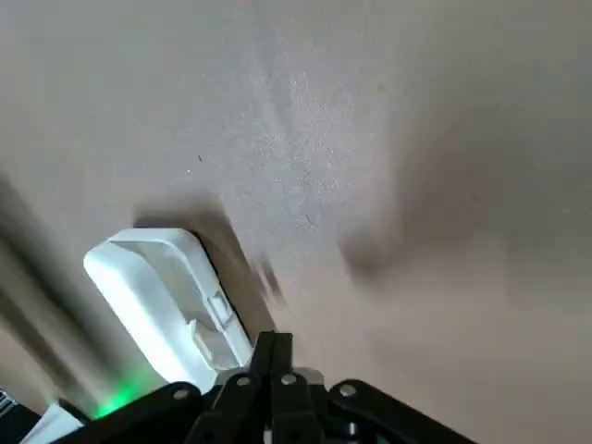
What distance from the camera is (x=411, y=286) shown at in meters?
0.158

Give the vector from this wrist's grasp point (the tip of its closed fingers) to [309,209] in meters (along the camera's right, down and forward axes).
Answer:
(0.014, -0.061, 0.005)

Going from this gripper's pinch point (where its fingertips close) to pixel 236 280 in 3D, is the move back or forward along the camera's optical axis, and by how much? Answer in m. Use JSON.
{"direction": "forward", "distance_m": 0.061}

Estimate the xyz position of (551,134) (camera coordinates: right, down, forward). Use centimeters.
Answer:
(7.4, -2.6, 10.4)

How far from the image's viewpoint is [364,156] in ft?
0.442

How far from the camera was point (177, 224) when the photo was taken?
0.214 meters

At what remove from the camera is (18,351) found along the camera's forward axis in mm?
676

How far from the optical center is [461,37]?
0.101m

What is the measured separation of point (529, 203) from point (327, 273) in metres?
0.092

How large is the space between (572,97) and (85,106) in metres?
0.216

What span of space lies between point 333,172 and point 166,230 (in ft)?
0.365

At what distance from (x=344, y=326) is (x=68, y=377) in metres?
0.600

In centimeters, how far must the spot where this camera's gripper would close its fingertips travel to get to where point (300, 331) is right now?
6.2

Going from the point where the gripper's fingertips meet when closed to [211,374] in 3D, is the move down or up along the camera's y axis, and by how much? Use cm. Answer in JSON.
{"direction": "down", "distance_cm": 4.1}

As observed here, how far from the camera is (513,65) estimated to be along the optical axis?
0.099 m

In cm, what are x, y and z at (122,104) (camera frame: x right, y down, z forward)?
(-8.8, -6.0, 18.0)

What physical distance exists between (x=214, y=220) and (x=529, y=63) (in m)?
0.153

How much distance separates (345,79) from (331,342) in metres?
0.145

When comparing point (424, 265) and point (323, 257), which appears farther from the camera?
point (323, 257)

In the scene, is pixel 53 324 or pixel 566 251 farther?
pixel 53 324

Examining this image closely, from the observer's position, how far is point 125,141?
0.194 meters

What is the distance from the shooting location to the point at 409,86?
11.4cm

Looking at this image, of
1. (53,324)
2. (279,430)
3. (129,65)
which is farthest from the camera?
(53,324)

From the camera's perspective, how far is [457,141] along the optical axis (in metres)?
0.117

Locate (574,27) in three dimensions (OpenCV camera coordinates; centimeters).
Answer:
(7.0, -4.9, 9.0)

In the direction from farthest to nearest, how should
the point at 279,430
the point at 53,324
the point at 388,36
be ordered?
the point at 53,324 > the point at 388,36 > the point at 279,430

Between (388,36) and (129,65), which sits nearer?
(388,36)
